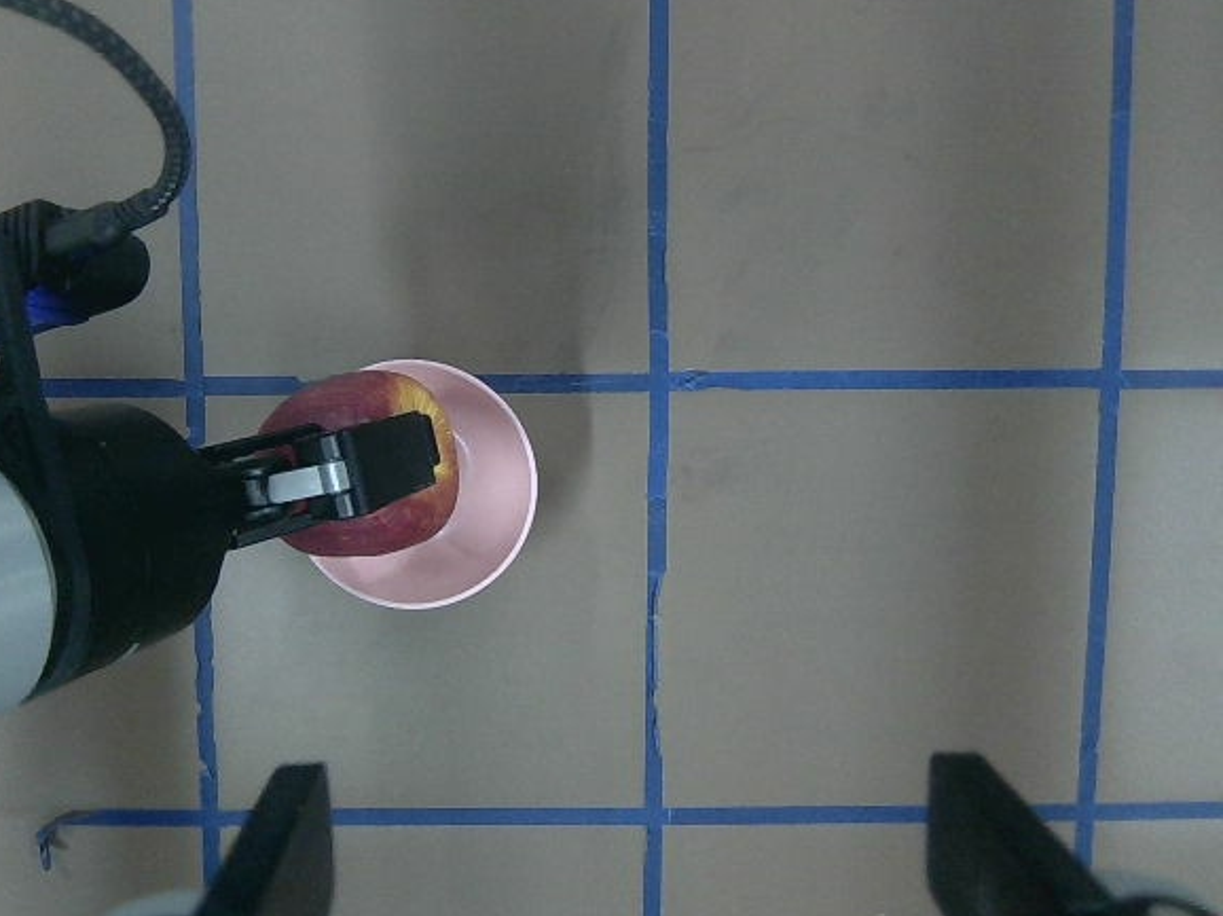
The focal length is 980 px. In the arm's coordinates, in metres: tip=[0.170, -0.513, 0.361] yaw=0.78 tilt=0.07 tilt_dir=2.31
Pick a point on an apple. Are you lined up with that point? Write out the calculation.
Apple: pixel (341, 402)
Going straight down, the gripper lands at: (578, 516)
Offset right in the image: about -0.094 m
Offset up in the image: about 0.063 m
Image right, in the arm's axes = (cos(yaw), sin(yaw)) = (cos(0.78), sin(0.78)) = (0.711, 0.703)
Image up, in the arm's axes = (-sin(yaw), cos(yaw)) = (-0.703, 0.711)
Move = offset right * image right + offset up * image up = -0.094 * (0.711, 0.703) + 0.063 * (-0.703, 0.711) = (-0.111, -0.021) m
Goal = tip + move = (0.170, -0.513) + (-0.111, -0.021) = (0.059, -0.534) m
Length of the move = sqrt((-0.111)^2 + (-0.021)^2) = 0.113 m
Lined up (within 0.02 m)? 0.113 >= 0.02, so no
